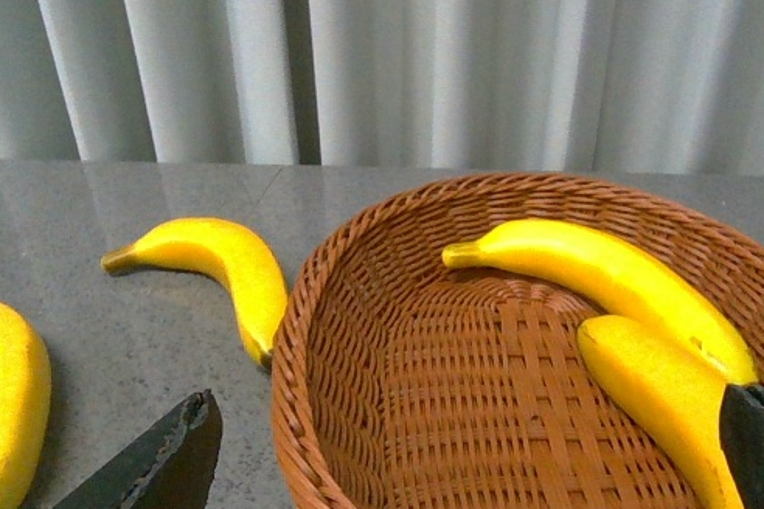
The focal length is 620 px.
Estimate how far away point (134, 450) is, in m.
0.082
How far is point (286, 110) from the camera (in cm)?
61.3
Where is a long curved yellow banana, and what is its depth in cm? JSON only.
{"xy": [575, 256], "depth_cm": 38.0}
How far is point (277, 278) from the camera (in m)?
0.378
